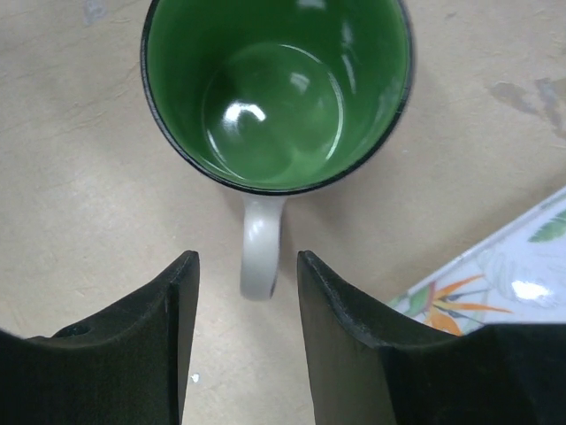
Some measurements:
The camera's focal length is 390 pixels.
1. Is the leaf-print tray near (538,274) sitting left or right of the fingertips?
I'm going with right.
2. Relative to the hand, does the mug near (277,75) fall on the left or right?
Right.
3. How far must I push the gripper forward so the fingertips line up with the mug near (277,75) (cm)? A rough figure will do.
Close to 13 centimeters.
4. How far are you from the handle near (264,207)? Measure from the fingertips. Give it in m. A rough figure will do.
0.02 meters.
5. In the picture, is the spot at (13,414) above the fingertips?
No.
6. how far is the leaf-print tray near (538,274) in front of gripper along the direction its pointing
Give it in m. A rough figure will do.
Looks like 0.04 meters.
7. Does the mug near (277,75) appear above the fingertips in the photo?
Yes.
